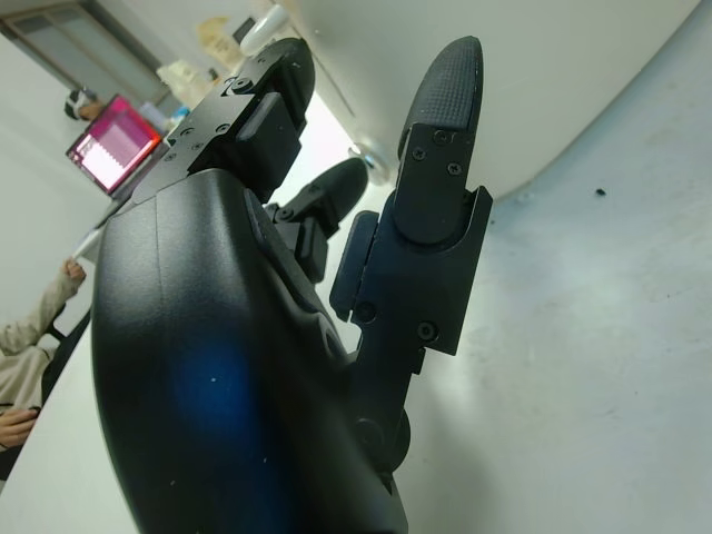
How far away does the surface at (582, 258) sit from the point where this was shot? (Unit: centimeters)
about 12.1 cm
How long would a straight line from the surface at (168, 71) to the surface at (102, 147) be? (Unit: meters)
about 0.393 m
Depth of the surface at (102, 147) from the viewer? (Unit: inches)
about 44.8 in
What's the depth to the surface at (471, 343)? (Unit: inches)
about 5.1 in
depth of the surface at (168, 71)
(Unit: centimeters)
about 126.9 cm
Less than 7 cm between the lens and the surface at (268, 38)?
no
